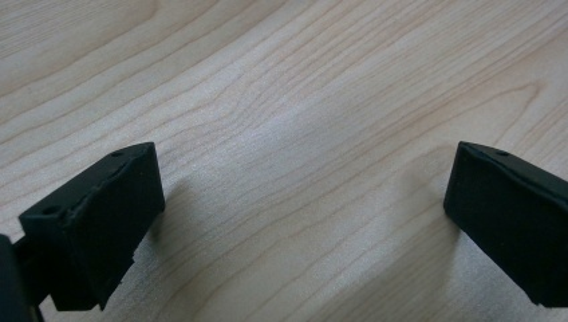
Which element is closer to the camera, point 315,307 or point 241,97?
point 315,307

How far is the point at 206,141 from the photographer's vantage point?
10.7 centimetres

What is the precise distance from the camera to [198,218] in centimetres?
9.7

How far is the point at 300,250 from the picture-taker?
0.09 metres

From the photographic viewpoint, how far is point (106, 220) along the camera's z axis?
0.06 m

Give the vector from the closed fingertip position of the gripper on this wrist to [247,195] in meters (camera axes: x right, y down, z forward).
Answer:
(-0.023, 0.010, -0.011)

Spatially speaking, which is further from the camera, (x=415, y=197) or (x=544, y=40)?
(x=544, y=40)

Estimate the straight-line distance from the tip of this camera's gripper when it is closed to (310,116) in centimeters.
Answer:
1.9

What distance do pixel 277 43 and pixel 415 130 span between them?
0.07 metres

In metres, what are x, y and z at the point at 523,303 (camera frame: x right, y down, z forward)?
(0.074, 0.044, 0.089)

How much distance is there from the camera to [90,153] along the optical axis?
0.10 meters

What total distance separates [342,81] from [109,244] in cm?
9.7

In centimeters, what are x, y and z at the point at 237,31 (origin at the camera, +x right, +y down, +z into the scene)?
(-2.0, -5.6, 12.6)

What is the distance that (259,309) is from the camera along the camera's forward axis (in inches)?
3.46

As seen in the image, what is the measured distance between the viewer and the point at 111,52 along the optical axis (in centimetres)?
12.1

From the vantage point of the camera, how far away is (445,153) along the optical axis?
0.352 feet

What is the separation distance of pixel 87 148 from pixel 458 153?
0.401ft

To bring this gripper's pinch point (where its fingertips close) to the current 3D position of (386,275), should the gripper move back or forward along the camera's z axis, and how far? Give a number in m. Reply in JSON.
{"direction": "back", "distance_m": 0.020}

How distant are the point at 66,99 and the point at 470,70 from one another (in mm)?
164

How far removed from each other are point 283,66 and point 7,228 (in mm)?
112

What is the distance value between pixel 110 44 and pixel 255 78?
6.4cm

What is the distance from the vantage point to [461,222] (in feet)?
0.28

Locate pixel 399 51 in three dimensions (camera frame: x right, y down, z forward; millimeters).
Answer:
(50, -47, 124)

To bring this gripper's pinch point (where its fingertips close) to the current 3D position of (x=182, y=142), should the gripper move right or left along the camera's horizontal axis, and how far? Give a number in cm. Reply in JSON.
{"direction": "left", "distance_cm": 4.7}

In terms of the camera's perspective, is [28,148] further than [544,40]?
No
